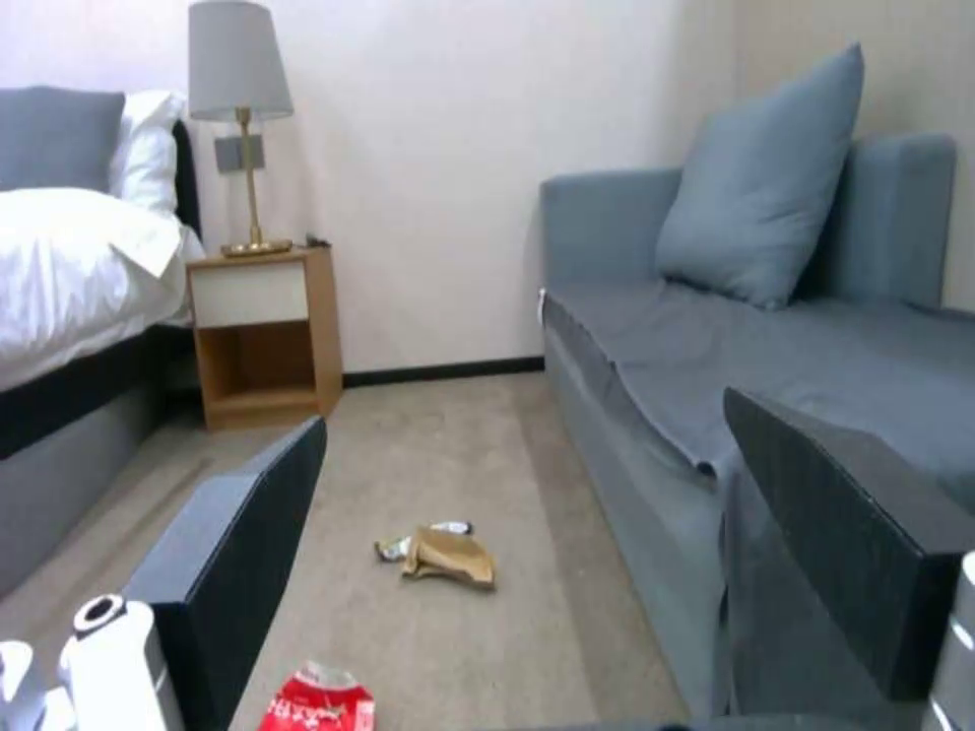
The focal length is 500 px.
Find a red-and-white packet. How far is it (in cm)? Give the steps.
Pixel: (318, 701)
Endpoints: (275, 695), (372, 695)
Size in the image = 372 - 275 = 97 px
Actual size ≈ 14.0 cm
Distance from the camera = focal length * actual size / size in the image = 500 * 14.0 / 97 = 72.2 cm
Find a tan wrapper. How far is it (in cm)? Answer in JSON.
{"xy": [449, 557], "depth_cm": 93.1}
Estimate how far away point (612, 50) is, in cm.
185.6
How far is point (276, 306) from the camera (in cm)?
163.3
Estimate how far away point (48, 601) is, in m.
0.958
